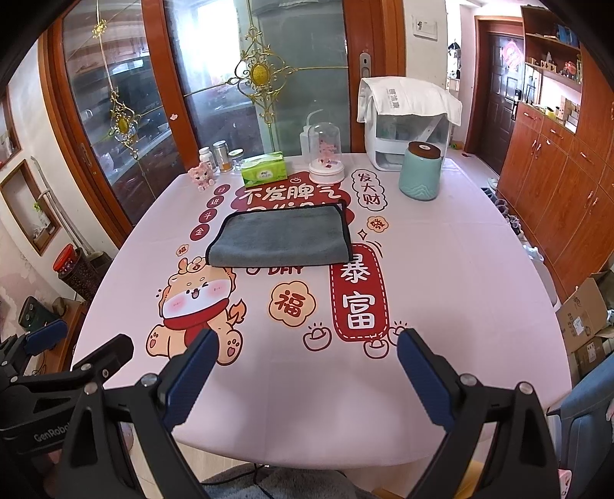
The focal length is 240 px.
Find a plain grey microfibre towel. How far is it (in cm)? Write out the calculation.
Position in the image: (303, 236)
Endpoints: (212, 243), (348, 233)
Apparent span = sqrt((348 - 212)^2 + (243 - 233)^2) = 136 px
Actual span ≈ 29.7 cm
Distance = focal length * actual span / apparent span = 240 * 29.7 / 136 = 52.4 cm
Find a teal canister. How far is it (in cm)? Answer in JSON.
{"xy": [421, 172], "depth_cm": 50.4}
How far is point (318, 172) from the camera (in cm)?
62.2
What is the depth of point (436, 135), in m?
0.556
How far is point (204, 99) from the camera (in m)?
0.647
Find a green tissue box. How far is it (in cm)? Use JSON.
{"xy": [265, 169], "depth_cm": 64.3}
